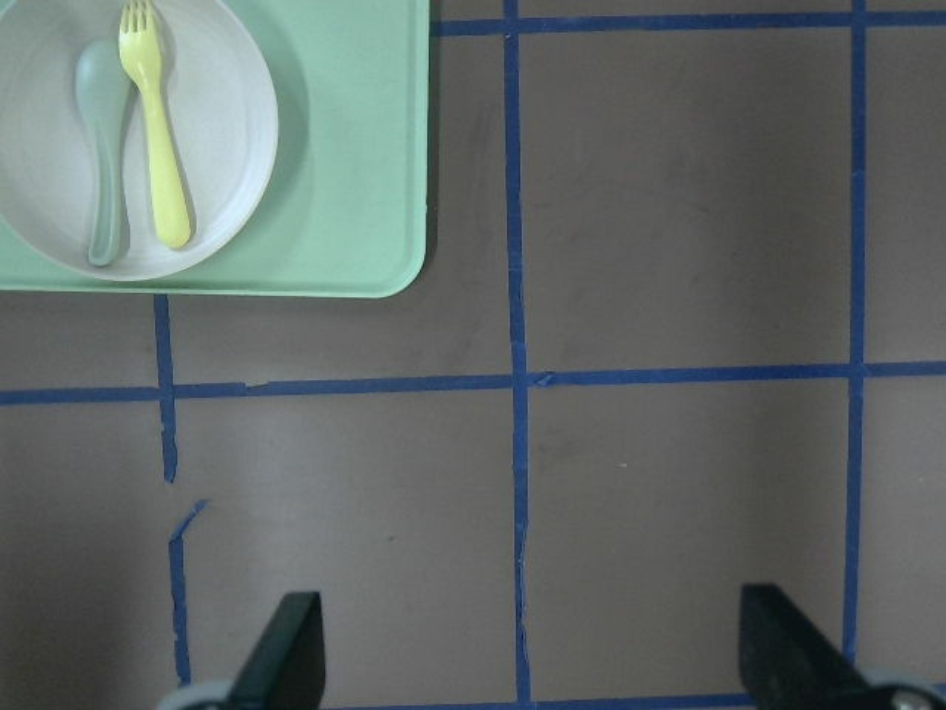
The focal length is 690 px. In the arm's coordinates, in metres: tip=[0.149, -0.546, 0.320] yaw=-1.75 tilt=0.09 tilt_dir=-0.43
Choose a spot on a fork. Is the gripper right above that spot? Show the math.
Fork: pixel (139, 48)
Going straight down, the gripper lands at: (487, 433)
Gap right in the picture ~ -0.217 m
Gap up in the picture ~ 0.259 m
Picture right, in the arm's axes = (cos(yaw), sin(yaw)) = (cos(-1.75), sin(-1.75)) = (-0.178, -0.984)
Picture up, in the arm's axes = (-sin(yaw), cos(yaw)) = (0.984, -0.178)
Move = gap right * picture right + gap up * picture up = -0.217 * (-0.178, -0.984) + 0.259 * (0.984, -0.178) = (0.293, 0.167) m
New position = tip + move = (0.149, -0.546) + (0.293, 0.167) = (0.442, -0.379) m
Distance to move = sqrt(0.293**2 + 0.167**2) = 0.337 m
Lined up (within 0.02 m)? 0.337 >= 0.02, so no
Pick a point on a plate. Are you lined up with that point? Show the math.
Plate: pixel (218, 82)
Going straight down, the gripper lands at: (487, 433)
Gap right in the picture ~ -0.173 m
Gap up in the picture ~ 0.241 m
Picture right, in the arm's axes = (cos(yaw), sin(yaw)) = (cos(-1.75), sin(-1.75)) = (-0.178, -0.984)
Picture up, in the arm's axes = (-sin(yaw), cos(yaw)) = (0.984, -0.178)
Move = gap right * picture right + gap up * picture up = -0.173 * (-0.178, -0.984) + 0.241 * (0.984, -0.178) = (0.268, 0.127) m
New position = tip + move = (0.149, -0.546) + (0.268, 0.127) = (0.417, -0.419) m
Distance to move = sqrt(0.268**2 + 0.127**2) = 0.297 m
Lined up (within 0.02 m)? 0.297 >= 0.02, so no
